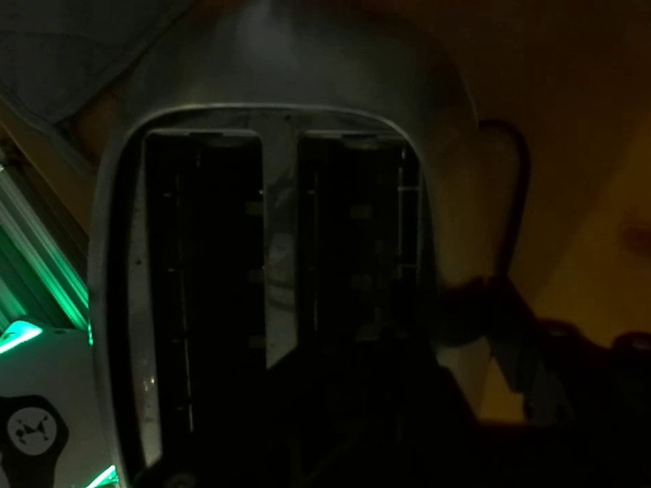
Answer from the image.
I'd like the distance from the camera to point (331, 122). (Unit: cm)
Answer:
about 14.8 centimeters
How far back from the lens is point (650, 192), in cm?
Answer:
about 29.3 centimeters
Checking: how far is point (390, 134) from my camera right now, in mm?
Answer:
about 144 millimeters
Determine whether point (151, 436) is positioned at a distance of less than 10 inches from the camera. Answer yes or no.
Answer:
yes
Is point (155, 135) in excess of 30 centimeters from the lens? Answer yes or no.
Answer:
no
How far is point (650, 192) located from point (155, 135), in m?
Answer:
about 0.286 meters
